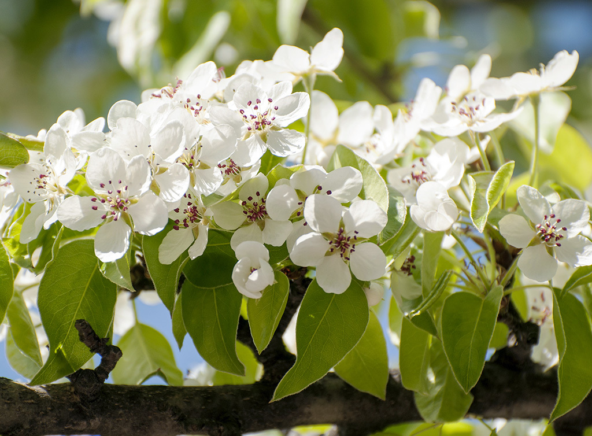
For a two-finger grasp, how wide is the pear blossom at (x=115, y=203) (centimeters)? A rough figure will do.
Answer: about 3 cm
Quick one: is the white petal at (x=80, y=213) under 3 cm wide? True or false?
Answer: true
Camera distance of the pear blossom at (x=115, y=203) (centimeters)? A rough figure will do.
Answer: about 26 cm
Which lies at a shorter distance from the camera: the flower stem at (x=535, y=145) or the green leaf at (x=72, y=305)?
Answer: the green leaf
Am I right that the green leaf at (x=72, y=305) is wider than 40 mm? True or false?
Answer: false
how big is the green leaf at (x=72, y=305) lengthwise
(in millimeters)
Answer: about 45 mm
